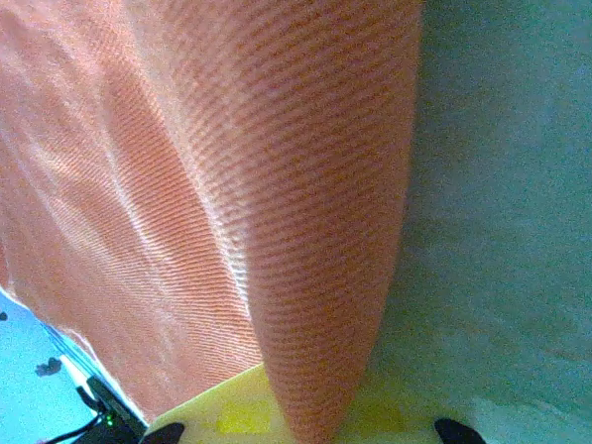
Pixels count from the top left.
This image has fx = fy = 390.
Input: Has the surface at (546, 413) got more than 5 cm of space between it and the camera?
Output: Yes.
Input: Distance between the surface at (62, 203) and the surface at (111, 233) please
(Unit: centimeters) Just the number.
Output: 4.1
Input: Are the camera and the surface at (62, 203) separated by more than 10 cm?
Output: Yes.
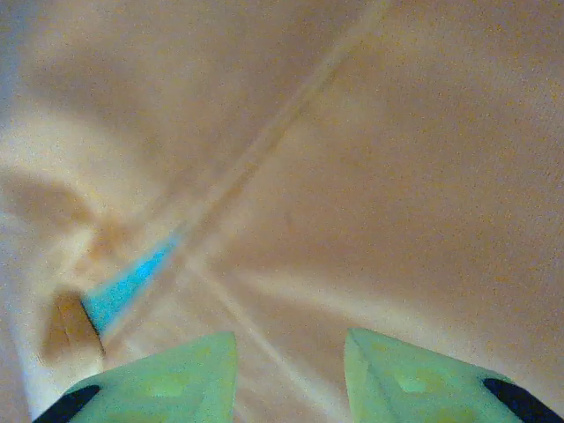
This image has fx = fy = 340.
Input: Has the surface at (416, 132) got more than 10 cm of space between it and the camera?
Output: Yes.
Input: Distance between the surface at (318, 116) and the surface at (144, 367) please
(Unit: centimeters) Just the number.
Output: 12.6
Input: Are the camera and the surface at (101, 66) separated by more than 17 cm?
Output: Yes.
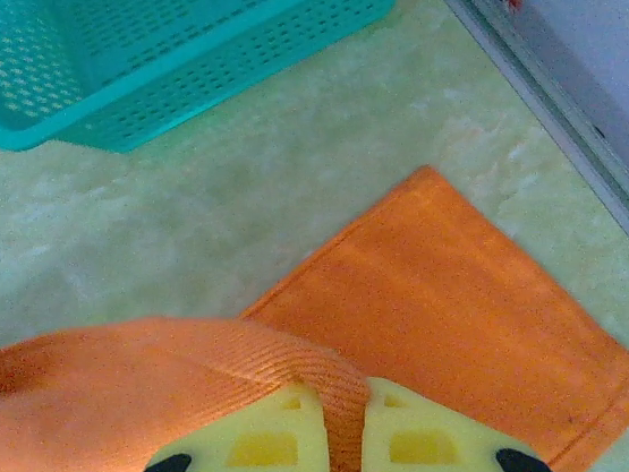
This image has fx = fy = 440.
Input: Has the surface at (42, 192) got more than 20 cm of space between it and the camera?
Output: Yes.
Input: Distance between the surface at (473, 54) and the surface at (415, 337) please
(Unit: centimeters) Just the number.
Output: 23.7
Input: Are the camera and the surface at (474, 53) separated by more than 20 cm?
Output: Yes.
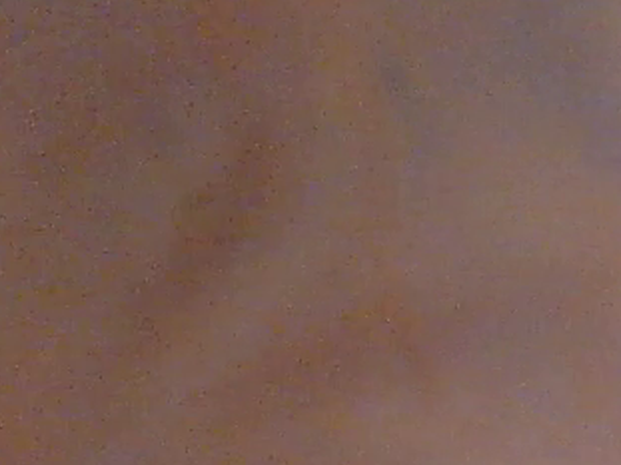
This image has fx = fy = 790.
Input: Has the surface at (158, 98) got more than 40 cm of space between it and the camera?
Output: No.
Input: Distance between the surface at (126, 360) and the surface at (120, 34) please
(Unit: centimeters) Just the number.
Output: 6.2
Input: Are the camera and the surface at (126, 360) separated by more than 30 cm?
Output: No.
